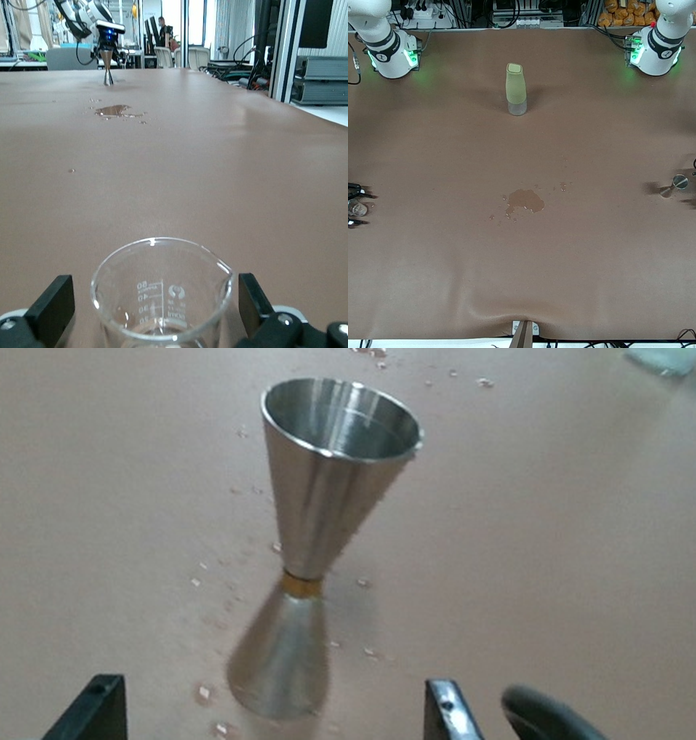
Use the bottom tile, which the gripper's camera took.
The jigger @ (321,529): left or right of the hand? Right.
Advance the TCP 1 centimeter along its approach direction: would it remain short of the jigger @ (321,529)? Yes.
